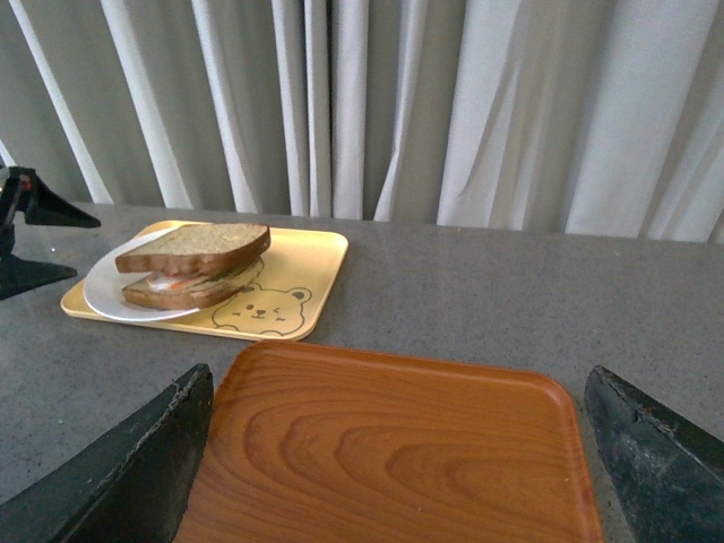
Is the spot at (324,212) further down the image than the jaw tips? No
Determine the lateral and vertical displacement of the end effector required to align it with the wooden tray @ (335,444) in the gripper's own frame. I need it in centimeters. Left by 3.0 centimeters, down by 22.9 centimeters
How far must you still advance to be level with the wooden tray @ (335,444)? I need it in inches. Around 6.7 inches
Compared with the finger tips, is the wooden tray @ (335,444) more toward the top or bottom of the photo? Bottom
